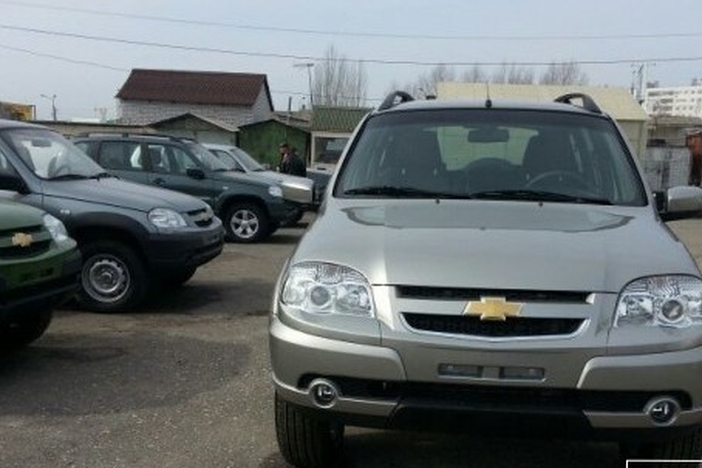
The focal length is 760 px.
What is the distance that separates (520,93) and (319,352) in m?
33.8

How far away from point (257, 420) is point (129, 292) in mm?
3191

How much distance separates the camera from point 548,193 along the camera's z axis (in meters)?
3.93

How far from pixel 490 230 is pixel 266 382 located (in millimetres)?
2310

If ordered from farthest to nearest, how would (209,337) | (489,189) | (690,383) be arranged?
(209,337) > (489,189) > (690,383)

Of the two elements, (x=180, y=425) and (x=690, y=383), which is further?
(x=180, y=425)

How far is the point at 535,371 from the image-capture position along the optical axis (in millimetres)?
2763

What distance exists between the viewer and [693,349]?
2.82m

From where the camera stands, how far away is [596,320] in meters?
2.80

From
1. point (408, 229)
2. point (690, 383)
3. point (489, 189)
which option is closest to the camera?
point (690, 383)

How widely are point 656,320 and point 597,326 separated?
266mm

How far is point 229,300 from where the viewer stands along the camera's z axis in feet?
25.6

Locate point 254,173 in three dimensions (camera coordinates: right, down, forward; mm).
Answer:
(-1655, -1032, 13349)

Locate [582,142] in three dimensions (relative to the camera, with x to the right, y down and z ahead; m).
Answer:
(1.29, -0.51, 4.23)

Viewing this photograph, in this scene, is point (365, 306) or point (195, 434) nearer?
point (365, 306)

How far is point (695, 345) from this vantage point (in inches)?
111

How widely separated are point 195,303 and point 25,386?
2.81 meters

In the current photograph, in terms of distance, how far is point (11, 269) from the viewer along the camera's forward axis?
4.76m

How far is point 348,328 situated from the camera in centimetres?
293

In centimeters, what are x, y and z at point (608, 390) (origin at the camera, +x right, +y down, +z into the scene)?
(95, 58, 274)

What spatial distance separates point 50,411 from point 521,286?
2935 millimetres

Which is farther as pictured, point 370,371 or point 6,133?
point 6,133

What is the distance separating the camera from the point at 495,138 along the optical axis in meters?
4.25
